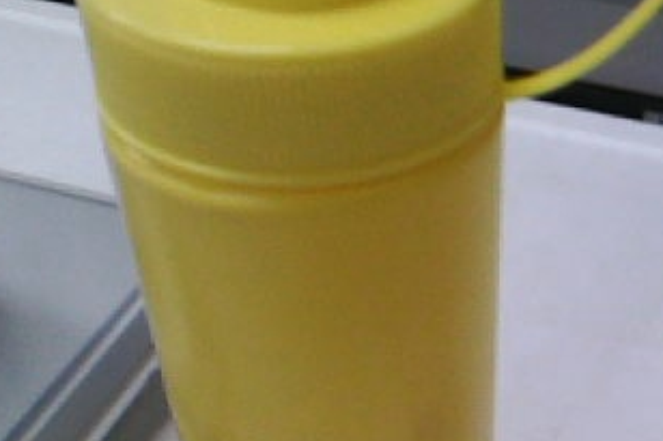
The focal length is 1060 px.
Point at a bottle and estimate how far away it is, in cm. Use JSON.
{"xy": [289, 7], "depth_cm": 13.8}
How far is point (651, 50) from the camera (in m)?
0.43
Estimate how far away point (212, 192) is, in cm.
14.5
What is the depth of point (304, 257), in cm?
14.9
